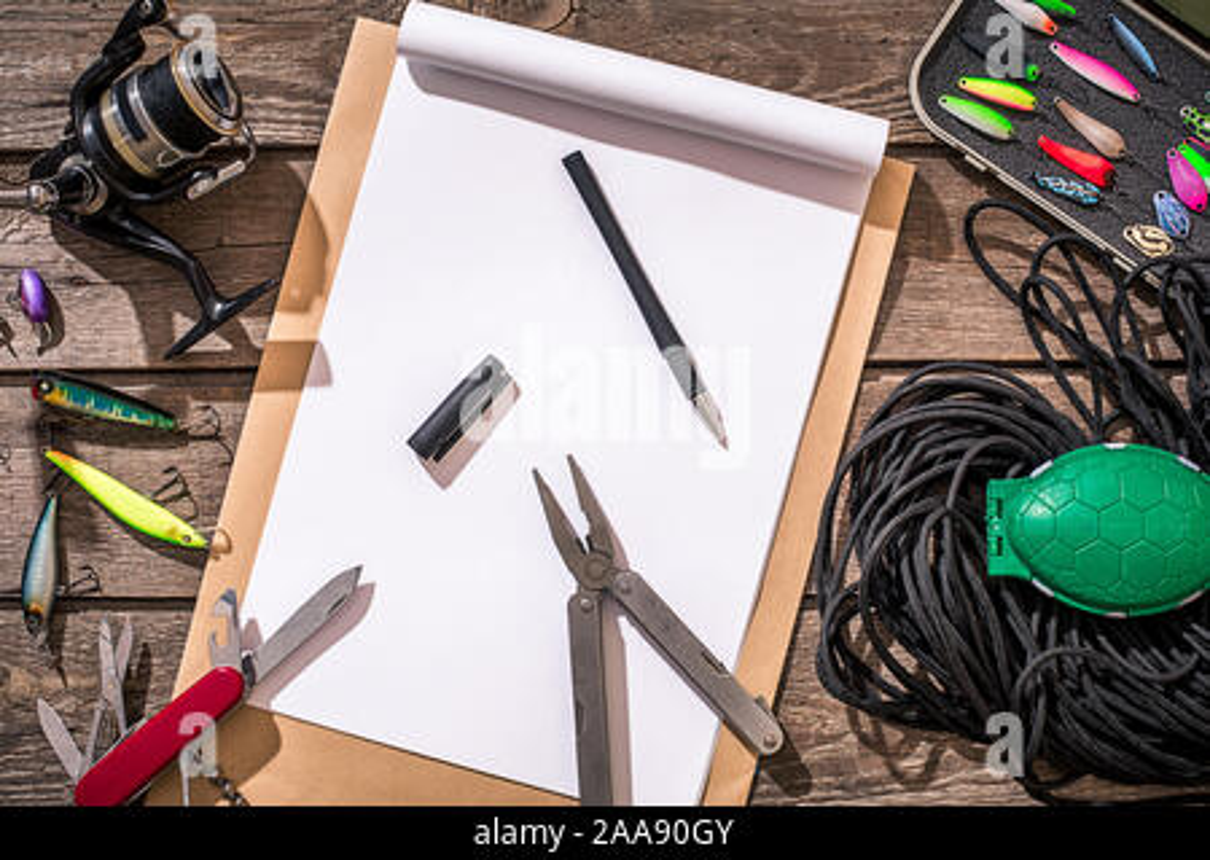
Check the length of the black pen at pixel column 646, row 296.
1. 7 centimeters
2. 14 centimeters
2
How long would the red handled pocket knife at pixel column 192, row 702 be if I held it up to a ruler?
1. 7 centimeters
2. 15 centimeters
2
From this vantage point, how far off is the colorful fishing lure at pixel column 130, row 503?
1. 148 centimeters
2. 36 centimeters
3. 300 centimeters
4. 73 centimeters
4
